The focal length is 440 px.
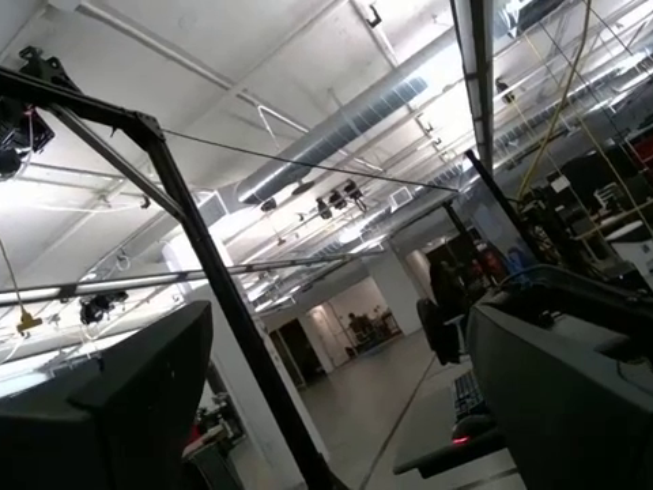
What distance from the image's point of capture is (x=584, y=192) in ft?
17.533

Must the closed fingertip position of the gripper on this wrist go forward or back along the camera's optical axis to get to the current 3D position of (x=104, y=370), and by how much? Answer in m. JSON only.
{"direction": "back", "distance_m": 0.043}

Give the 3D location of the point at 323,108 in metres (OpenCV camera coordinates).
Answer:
(-0.034, -1.179, 3.821)

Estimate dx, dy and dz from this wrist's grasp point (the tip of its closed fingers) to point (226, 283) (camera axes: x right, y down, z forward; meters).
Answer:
(-0.198, 0.056, 0.734)

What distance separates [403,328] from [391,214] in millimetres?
1341

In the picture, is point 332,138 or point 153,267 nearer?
point 332,138

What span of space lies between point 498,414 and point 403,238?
5.384 m

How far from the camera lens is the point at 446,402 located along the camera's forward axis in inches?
58.54

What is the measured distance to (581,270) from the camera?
149.2 centimetres

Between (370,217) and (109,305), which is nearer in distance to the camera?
(109,305)

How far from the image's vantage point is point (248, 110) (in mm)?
3341

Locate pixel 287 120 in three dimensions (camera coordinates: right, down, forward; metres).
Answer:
(-0.324, -1.026, 3.639)

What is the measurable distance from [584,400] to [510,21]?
378.4 centimetres

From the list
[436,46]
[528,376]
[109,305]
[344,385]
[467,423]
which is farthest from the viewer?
[344,385]

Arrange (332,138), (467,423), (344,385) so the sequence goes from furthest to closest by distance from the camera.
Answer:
(344,385) → (332,138) → (467,423)

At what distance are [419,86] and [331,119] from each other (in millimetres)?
713

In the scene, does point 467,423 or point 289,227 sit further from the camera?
point 289,227

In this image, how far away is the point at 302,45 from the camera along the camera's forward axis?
3.056 metres

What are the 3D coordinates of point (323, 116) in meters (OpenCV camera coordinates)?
(-0.035, -1.138, 3.924)

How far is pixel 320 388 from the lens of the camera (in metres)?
5.270

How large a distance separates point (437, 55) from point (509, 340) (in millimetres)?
3523

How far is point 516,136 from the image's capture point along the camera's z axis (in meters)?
5.414

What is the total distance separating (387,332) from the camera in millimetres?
5232

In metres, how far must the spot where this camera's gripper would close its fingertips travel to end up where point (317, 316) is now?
5.279

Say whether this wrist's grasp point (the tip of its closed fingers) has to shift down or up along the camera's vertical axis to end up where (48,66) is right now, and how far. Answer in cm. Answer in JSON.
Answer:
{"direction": "up", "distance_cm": 87.3}

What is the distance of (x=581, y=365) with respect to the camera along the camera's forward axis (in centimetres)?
7.4

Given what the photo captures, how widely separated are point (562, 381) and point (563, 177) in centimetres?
608.5
